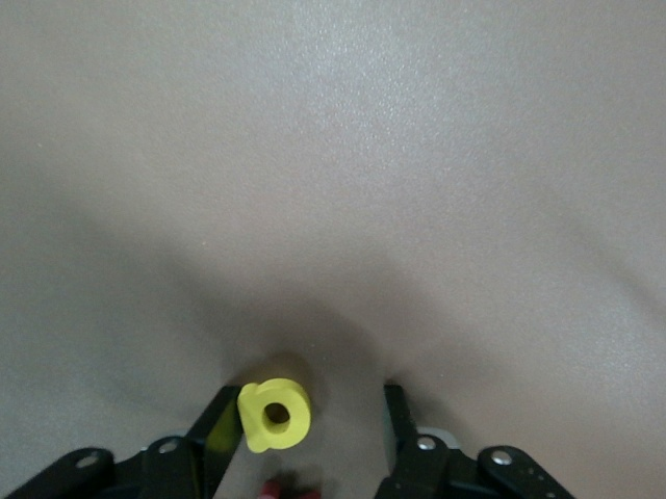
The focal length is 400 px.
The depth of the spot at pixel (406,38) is 5.3 inches.
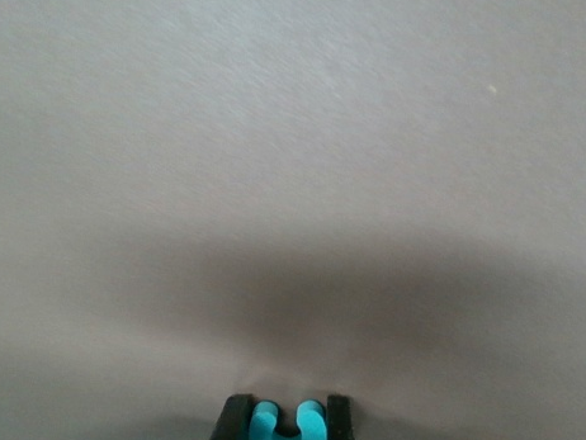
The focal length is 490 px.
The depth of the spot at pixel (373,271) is 5.9 inches.
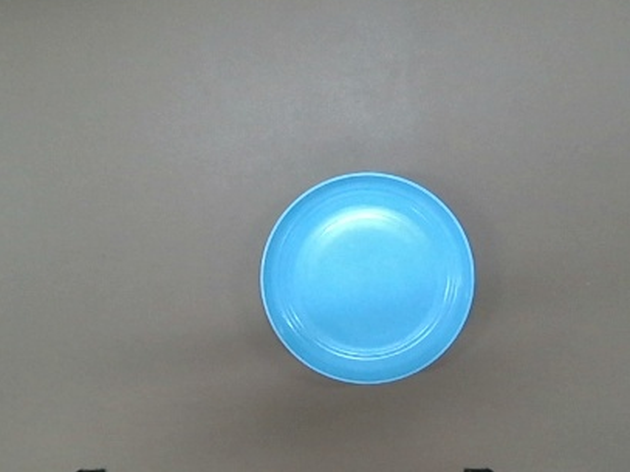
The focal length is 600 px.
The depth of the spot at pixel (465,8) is 21.9 inches.
